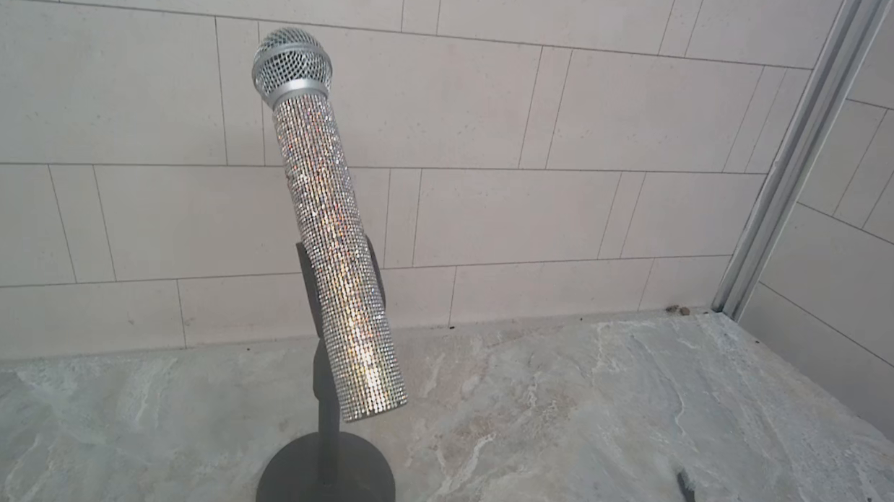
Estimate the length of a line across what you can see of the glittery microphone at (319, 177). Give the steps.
Physical size ≈ 21.6 cm
Edges: (280, 28), (382, 412)
Size in pixels = sqrt((382 - 280)^2 + (412 - 28)^2) = 397 px
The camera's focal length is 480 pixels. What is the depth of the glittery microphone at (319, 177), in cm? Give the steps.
Depth = focal length * physical size / size in pixels = 480 * 21.6 / 397 = 26.1 cm
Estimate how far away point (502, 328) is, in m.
0.618
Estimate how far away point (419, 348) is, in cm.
57.0
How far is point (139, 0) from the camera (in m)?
0.406
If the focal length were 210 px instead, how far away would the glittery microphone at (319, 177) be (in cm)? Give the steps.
Depth = focal length * physical size / size in pixels = 210 * 21.6 / 397 = 11.4 cm
